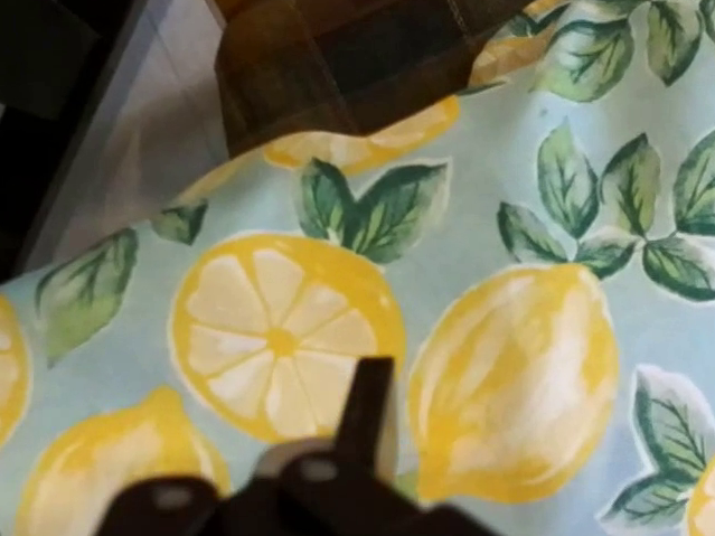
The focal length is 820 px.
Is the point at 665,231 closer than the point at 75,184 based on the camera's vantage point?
Yes

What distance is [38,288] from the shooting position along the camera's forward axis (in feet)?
1.00

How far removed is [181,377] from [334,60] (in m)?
0.35

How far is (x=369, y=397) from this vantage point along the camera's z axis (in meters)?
0.14

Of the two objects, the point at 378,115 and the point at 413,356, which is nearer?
the point at 413,356

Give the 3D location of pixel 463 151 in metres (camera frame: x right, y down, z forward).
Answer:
(0.039, -0.043, 0.298)

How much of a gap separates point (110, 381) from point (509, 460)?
0.14 metres

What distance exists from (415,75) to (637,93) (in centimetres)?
30.8

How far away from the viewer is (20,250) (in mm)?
1089

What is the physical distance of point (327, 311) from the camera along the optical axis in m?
0.30

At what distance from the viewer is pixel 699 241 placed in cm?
29.7

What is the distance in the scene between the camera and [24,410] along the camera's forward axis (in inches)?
11.69

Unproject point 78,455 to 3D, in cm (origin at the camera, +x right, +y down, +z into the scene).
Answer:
(-9.5, 6.5, 29.8)

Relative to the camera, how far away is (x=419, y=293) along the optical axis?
297mm

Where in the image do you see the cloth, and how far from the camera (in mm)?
[518,383], 298 mm

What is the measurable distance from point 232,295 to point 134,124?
93.4 centimetres

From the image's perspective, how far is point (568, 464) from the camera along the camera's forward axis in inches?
11.77

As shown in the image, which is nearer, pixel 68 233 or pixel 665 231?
pixel 665 231
